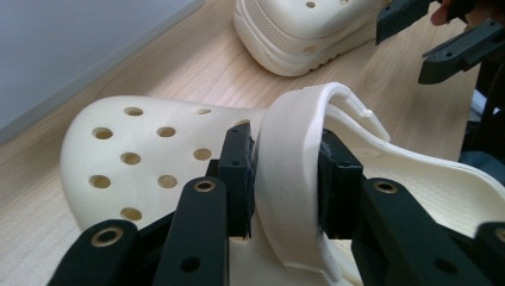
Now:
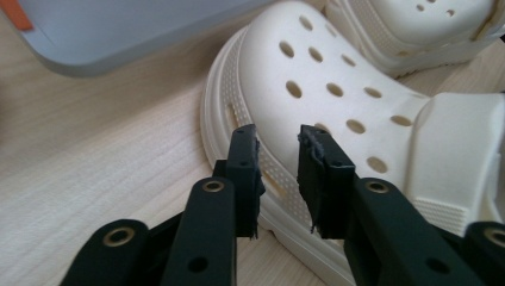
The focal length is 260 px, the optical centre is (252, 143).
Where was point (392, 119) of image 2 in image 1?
hidden
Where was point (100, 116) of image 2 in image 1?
[12, 184]
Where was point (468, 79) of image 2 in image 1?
[397, 48]
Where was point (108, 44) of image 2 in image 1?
[5, 114]
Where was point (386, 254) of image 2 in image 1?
on the gripper
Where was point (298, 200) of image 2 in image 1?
hidden
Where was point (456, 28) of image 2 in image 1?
[356, 12]
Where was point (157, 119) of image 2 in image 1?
hidden
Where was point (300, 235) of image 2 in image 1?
hidden
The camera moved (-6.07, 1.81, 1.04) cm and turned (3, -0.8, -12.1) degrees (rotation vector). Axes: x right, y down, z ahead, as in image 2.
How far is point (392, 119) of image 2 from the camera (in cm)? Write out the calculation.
Match in image 1: hidden, so can't triangulate
Depth ≈ 11.7 cm
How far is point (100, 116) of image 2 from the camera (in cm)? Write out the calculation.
Match in image 1: (12, 184)
Lens distortion: small
Corrected for the turn = (12, 184) rotated by (-3, 0.8, 12.1) degrees = (13, 147)
Shift in x = 13 − 100 = -87 px
Pixels from centre = 13 − 252 = -239 px
Depth = (focal length × move right − pixels from centre × move ahead) ÷ shift = (260 × (-6.07) − (-239) × 1.04) ÷ (-87) = (-1578.2 − (-248.56)) ÷ (-87) = -1329.64 ÷ (-87) = 15.3 cm
